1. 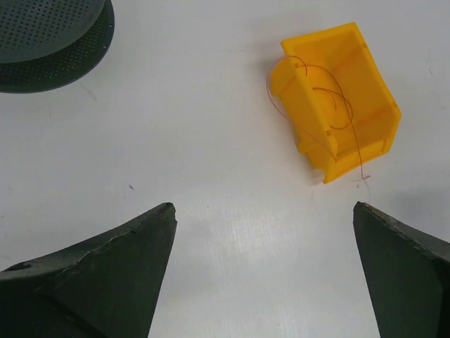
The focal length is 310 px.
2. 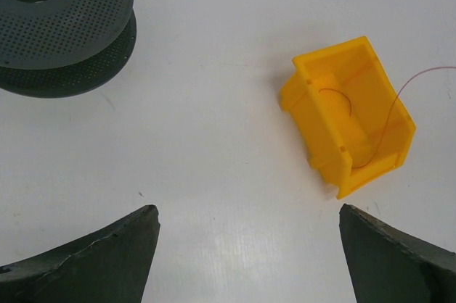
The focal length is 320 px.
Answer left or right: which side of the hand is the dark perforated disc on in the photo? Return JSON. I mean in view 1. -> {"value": "left"}
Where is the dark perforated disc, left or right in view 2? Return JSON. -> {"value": "left"}
